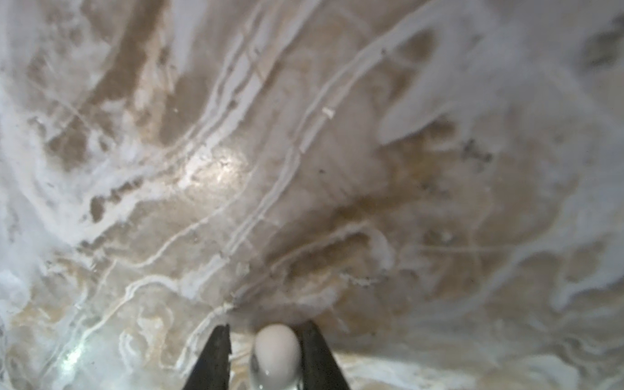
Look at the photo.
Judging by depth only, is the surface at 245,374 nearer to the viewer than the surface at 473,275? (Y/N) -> N
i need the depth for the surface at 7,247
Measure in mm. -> ~94 millimetres
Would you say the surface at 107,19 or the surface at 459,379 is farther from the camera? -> the surface at 459,379
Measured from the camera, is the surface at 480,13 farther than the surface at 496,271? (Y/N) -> N
